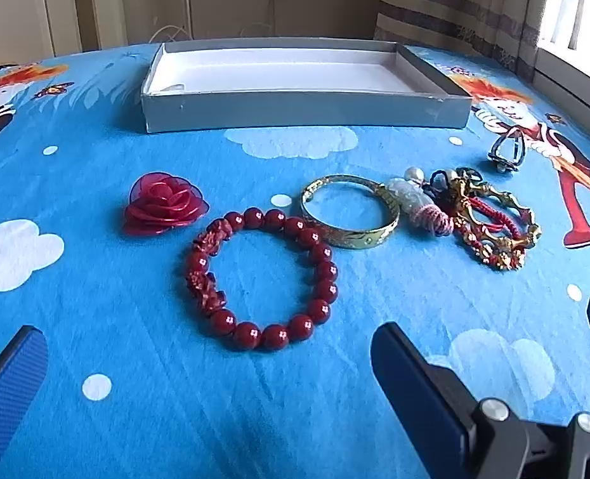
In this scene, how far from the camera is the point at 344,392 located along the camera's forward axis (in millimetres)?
152

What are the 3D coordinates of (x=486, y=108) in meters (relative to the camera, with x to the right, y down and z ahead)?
(0.224, -0.140, 0.389)

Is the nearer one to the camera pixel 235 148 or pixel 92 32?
pixel 235 148

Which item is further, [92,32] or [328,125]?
[92,32]

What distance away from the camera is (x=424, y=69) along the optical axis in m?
0.394

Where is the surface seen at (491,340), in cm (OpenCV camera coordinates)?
(10.2, 5.0, 17.6)

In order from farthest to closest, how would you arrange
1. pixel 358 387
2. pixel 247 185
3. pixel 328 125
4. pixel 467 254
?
pixel 328 125, pixel 247 185, pixel 467 254, pixel 358 387

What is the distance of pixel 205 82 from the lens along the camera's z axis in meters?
0.368

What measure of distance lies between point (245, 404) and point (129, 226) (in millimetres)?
120

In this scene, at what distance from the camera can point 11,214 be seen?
206 millimetres

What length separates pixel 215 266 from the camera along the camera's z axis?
0.194m

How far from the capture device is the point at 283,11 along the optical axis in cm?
91.3

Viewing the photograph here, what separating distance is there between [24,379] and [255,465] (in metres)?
0.086

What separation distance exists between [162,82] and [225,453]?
348 millimetres

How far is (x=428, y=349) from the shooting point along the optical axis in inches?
6.71

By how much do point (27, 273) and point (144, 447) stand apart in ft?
0.388

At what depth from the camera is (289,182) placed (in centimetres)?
25.2

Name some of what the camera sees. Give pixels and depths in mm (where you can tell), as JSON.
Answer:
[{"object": "empty grey box", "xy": [301, 110], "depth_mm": 298}, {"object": "rigid gold bangle", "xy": [351, 212]}, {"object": "red bead bracelet", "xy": [262, 272]}]
